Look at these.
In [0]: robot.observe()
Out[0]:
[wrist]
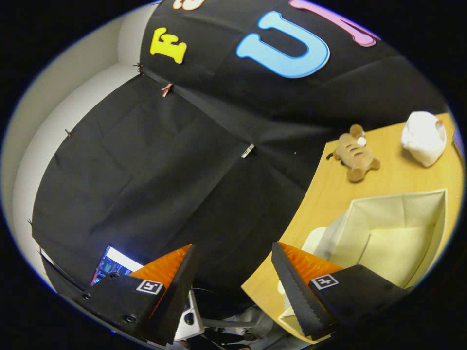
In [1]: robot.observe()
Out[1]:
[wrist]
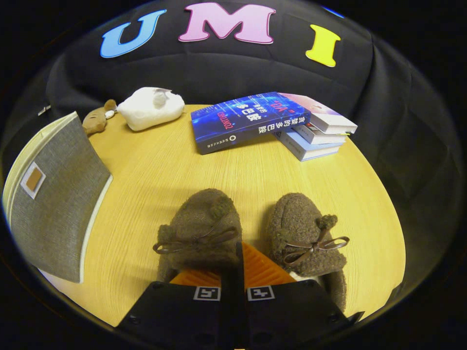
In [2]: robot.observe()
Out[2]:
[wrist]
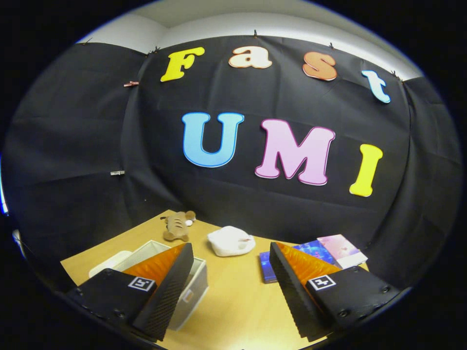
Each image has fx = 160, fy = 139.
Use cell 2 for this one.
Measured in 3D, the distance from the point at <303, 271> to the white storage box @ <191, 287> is 30.5 cm.
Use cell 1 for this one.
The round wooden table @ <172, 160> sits 30.6 cm from the camera.
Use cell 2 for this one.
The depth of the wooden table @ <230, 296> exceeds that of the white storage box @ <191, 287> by 9.5 cm.
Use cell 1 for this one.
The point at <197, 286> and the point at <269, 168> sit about 27.4 cm from each other.
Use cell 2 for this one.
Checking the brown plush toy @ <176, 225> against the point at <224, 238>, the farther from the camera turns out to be the brown plush toy @ <176, 225>.
